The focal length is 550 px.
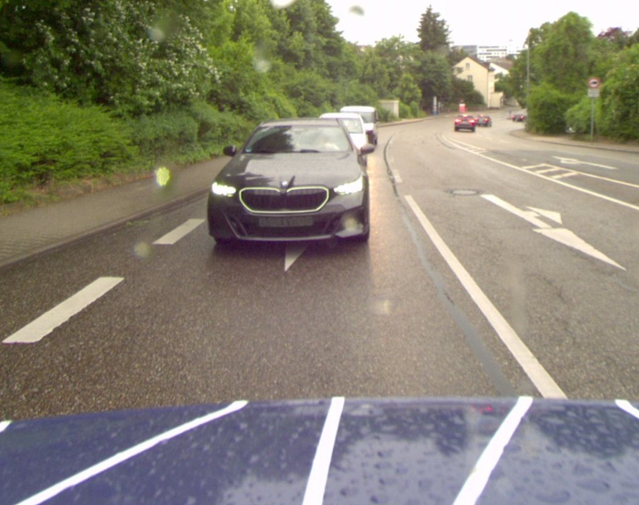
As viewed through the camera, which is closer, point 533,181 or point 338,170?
point 338,170

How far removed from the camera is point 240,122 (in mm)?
19347

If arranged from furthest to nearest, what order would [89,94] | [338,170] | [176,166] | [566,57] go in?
[566,57], [176,166], [89,94], [338,170]

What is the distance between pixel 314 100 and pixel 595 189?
85.6ft

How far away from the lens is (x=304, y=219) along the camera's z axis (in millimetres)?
6004

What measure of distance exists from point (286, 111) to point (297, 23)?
2550 cm

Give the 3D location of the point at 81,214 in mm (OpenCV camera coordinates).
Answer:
(-3732, -639, 8965)

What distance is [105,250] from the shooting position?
7.31 meters

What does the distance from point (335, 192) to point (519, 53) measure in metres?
68.5

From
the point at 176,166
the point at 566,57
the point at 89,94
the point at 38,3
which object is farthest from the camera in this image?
the point at 566,57

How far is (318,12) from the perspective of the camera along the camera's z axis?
58.2 m

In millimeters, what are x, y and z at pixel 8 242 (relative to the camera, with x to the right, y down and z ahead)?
(-3925, -182, 7308)

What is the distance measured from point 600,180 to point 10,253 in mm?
12405

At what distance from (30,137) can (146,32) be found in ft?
15.8

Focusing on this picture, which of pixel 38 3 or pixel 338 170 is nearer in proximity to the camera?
pixel 338 170

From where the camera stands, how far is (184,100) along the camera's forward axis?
14.9 metres

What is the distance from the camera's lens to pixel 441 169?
1581 cm

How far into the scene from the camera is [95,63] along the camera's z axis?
38.8 feet

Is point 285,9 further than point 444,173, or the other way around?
point 285,9

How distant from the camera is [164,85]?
13.3 metres

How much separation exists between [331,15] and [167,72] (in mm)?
50009

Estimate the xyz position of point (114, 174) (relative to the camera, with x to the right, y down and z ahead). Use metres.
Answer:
(-4.15, -1.61, 11.33)

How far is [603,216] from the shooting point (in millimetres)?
8635
